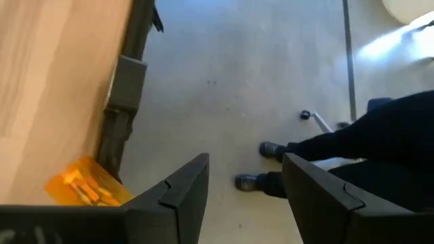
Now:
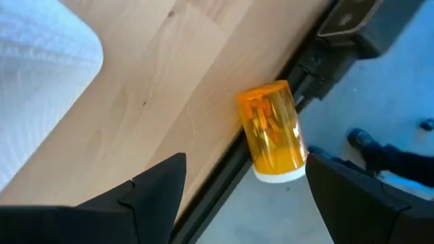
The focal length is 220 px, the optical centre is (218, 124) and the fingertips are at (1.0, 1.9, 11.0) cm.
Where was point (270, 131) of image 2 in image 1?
[106, 198]
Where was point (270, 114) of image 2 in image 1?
[98, 185]
